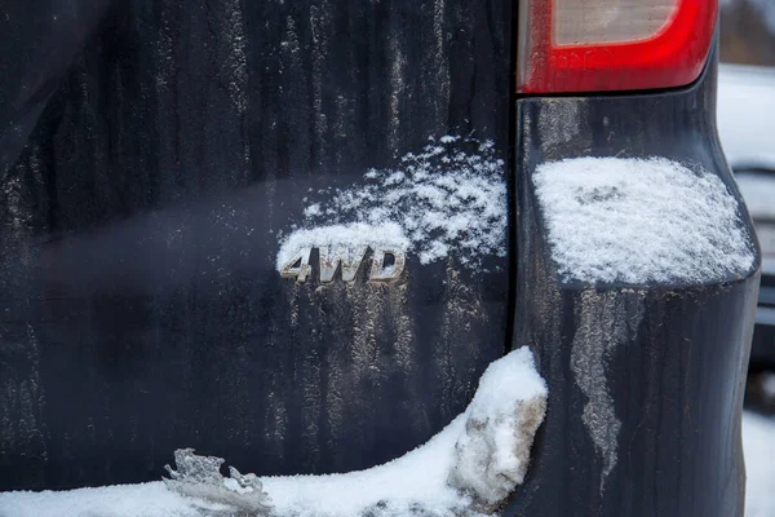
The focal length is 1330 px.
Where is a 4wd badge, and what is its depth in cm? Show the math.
Location: (346, 264)
Edge pixels: (283, 266), (406, 261)
Size in the image = √((406 − 283)² + (266 − 261)²) = 123 px
Physical size ≈ 11.3 cm
Distance = focal length × physical size ÷ size in the image = 1330 × 11.3 ÷ 123 = 122.2 cm
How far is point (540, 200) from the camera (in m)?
1.180
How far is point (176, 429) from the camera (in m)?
1.280
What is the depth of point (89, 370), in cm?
127.6
